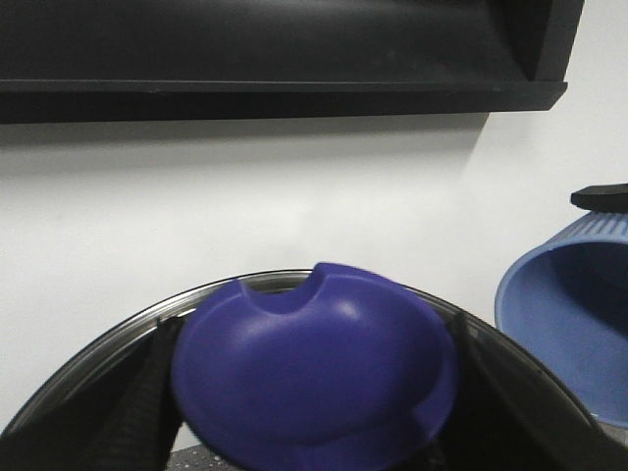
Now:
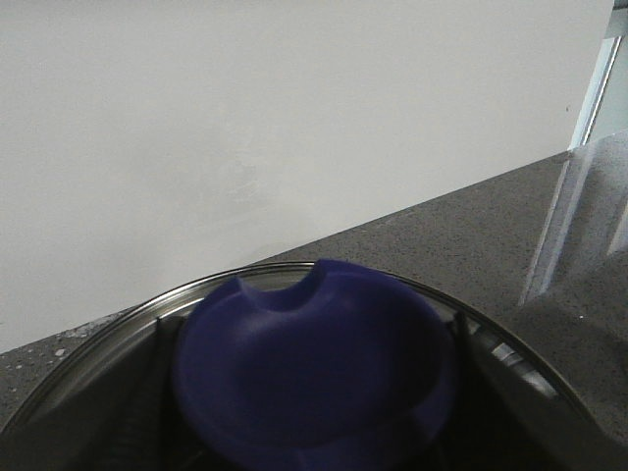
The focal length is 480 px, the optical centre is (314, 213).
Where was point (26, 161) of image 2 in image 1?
hidden
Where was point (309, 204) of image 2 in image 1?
hidden
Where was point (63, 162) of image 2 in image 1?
hidden
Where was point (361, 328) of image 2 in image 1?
moved
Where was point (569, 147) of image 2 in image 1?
out of view
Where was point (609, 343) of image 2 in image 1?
out of view
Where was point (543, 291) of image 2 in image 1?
out of view
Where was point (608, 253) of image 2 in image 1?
out of view
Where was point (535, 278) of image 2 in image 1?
out of view
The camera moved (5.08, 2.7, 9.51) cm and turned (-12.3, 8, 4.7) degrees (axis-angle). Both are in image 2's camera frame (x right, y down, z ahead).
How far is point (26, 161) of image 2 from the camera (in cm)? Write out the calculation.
Same point in image 1: hidden, so can't triangulate
Depth ≈ 31.3 cm
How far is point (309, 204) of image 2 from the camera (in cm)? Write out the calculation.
Same point in image 1: hidden, so can't triangulate
Depth ≈ 47.1 cm
